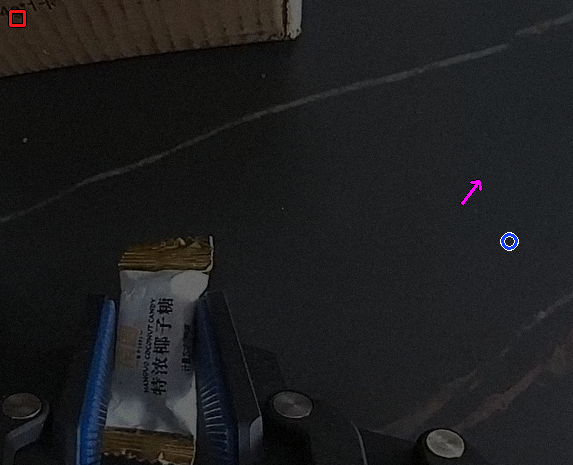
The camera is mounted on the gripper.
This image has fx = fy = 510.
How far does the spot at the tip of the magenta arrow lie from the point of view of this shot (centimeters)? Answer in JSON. {"value_cm": 15}
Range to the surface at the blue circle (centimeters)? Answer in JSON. {"value_cm": 15}
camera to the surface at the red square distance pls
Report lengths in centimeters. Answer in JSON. {"value_cm": 14}
